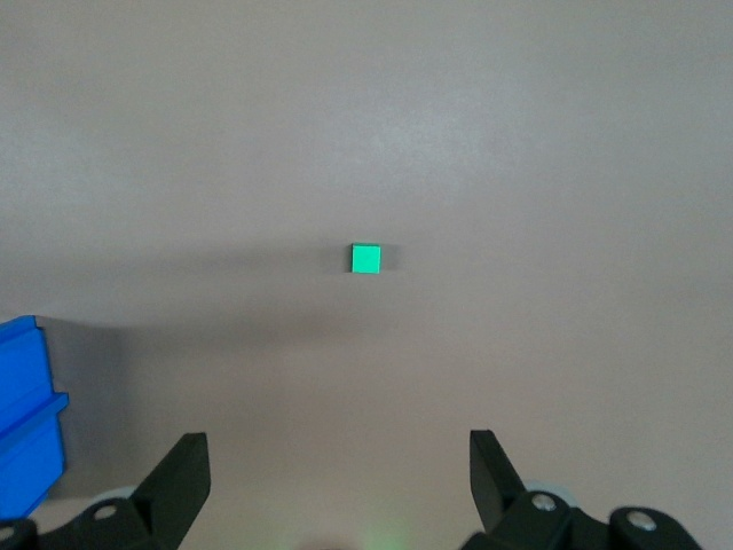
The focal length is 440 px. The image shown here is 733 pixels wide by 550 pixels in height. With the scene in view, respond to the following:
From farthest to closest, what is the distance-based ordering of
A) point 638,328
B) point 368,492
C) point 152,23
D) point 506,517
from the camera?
point 368,492 → point 638,328 → point 152,23 → point 506,517

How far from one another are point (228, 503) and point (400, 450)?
276 mm

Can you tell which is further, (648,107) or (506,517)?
(648,107)

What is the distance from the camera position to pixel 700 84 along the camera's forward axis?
568mm

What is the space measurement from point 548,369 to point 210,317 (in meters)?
0.488

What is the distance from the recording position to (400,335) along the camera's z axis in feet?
2.055

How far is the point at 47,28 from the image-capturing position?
1.760 ft

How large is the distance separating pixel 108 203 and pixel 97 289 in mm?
119

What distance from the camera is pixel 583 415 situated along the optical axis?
2.161ft

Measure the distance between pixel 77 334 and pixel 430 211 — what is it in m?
0.518

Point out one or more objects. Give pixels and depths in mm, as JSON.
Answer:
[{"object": "green cube", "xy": [364, 259], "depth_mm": 570}]

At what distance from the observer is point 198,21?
1.767ft

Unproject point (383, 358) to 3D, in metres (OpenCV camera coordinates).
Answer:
(0.019, 0.116, 0.633)

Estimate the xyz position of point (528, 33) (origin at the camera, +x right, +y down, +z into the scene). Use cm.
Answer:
(19.9, -30.5, 55.0)

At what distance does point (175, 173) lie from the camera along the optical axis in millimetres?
574

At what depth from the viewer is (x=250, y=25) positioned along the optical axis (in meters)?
0.541

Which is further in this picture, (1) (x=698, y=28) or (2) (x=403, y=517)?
(2) (x=403, y=517)

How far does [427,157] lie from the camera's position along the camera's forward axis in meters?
0.578
